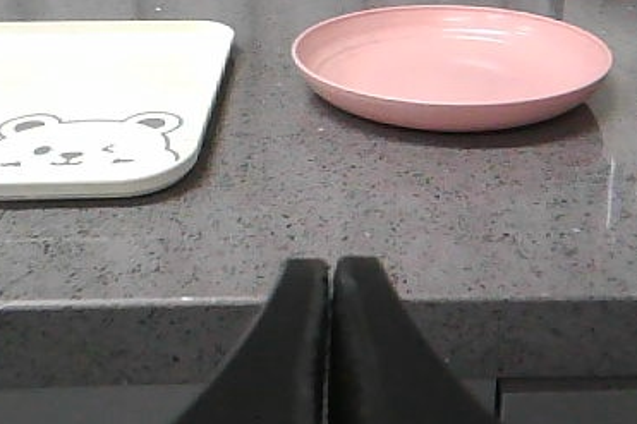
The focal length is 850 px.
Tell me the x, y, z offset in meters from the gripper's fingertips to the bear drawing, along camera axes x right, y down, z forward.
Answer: (-0.157, -0.009, 0.337)
